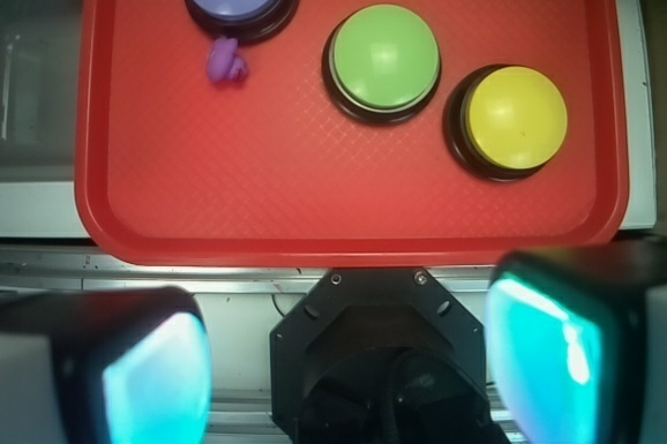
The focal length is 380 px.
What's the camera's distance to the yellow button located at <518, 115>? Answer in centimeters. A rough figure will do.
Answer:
25 cm
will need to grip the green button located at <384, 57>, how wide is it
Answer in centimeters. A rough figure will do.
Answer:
7 cm
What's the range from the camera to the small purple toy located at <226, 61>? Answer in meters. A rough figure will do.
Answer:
0.26 m
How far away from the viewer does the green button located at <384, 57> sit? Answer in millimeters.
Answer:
254 mm
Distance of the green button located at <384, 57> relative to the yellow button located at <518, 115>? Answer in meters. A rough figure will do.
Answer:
0.10 m
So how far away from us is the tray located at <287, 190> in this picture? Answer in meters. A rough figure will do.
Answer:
0.28 m
